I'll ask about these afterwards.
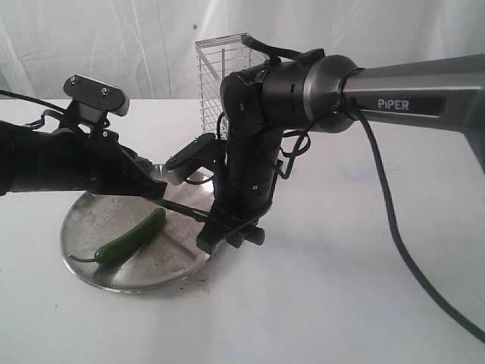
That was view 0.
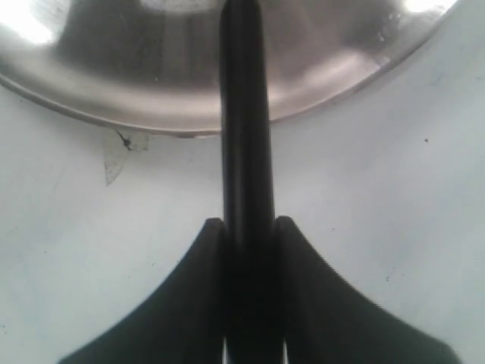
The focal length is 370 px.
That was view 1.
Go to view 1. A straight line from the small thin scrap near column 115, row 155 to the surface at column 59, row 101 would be 3 centimeters long.
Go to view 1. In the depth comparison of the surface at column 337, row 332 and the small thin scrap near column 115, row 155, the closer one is the surface at column 337, row 332.
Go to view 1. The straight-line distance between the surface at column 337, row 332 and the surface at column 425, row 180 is 13 centimeters.
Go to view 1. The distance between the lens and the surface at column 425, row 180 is 17 centimeters.
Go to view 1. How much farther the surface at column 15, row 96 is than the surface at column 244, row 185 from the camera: 5 centimeters.
